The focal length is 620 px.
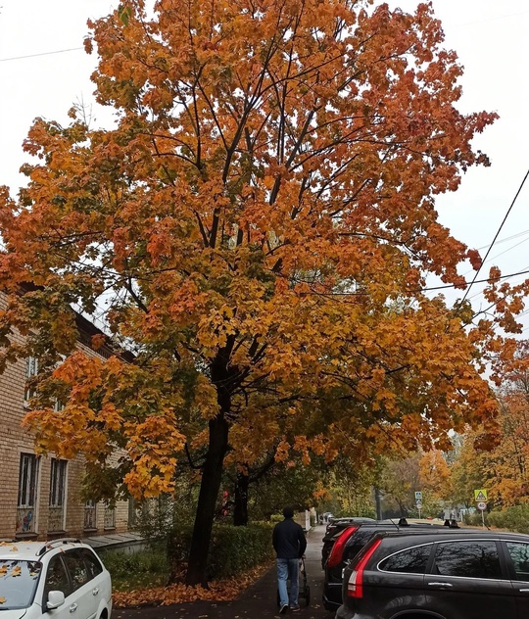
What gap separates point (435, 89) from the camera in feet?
39.5

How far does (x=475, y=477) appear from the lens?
165ft

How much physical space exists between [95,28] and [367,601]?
9.46 meters

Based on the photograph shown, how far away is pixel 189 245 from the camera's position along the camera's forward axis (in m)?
9.05

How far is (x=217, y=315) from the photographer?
8320 mm

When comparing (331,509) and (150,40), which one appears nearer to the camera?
(150,40)

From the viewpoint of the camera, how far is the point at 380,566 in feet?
21.3

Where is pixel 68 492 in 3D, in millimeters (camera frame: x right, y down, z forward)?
(-5643, 5249, 17953)

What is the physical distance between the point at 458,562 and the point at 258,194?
22.3ft

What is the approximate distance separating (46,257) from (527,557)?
733 cm

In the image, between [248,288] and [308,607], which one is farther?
[308,607]

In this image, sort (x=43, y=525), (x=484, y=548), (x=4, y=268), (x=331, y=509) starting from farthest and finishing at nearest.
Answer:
(x=331, y=509) > (x=43, y=525) > (x=4, y=268) > (x=484, y=548)

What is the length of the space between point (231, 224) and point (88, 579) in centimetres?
649

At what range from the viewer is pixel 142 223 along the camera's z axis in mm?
8500

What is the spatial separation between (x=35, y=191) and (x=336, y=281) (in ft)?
21.9

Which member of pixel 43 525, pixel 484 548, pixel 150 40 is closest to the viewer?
pixel 484 548

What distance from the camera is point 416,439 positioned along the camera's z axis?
32.9 feet

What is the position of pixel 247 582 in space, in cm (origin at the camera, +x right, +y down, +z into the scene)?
(-39, 619, 1419)

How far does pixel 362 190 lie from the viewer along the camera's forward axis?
39.4 ft

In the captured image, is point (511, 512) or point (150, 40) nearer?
point (150, 40)

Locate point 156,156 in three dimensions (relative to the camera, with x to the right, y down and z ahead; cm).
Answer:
(-185, -262, 1069)

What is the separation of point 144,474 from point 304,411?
4632mm

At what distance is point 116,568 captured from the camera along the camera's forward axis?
16234 mm
